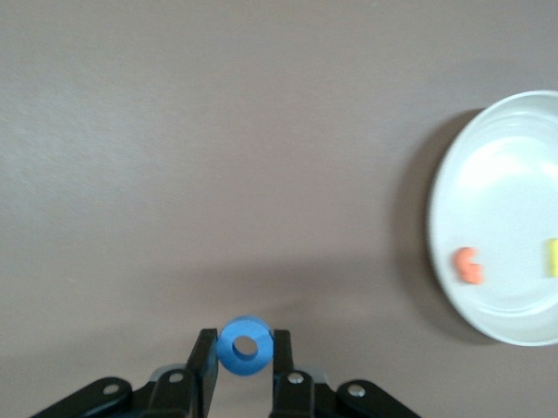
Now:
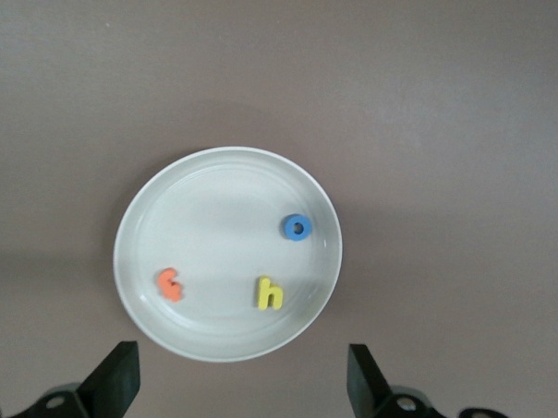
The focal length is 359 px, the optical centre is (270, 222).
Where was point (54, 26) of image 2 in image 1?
[327, 18]
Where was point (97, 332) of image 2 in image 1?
[400, 341]
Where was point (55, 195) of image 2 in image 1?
[346, 188]
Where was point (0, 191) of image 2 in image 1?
[295, 194]
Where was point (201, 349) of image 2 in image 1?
[519, 335]
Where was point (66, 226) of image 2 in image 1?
[358, 221]
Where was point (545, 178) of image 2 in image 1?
out of view
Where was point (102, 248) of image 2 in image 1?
[394, 240]
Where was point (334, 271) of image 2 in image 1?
out of view
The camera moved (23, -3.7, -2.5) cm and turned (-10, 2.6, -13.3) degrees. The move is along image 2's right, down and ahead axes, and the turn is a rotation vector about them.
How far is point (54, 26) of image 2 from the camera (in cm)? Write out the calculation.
Same point in image 1: (327, 18)
Lens distortion: small
With the camera's turn undone = (327, 18) rotated by (10, -2.6, 13.3) degrees = (375, -52)
Parallax in x = 375 − 54 = 321 px
Pixels from centre = 375 − 270 = 105 px
Depth = (focal length × move right − pixels from centre × move ahead) / parallax = (359 × 23 − 105 × (-2.5)) / 321 = (8257 − (-262.5)) / 321 = 8519.5 / 321 = 26.5 cm
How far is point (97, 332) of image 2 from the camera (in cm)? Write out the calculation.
Same point in image 1: (400, 341)
Lens distortion: small
With the camera's turn undone = (400, 341) rotated by (10, -2.6, 13.3) degrees = (355, 297)
Parallax in x = 355 − 97 = 258 px
Pixels from centre = 355 − 270 = 85 px
Depth = (focal length × move right − pixels from centre × move ahead) / parallax = (359 × 23 − 85 × (-2.5)) / 258 = (8257 − (-212.5)) / 258 = 8469.5 / 258 = 32.8 cm
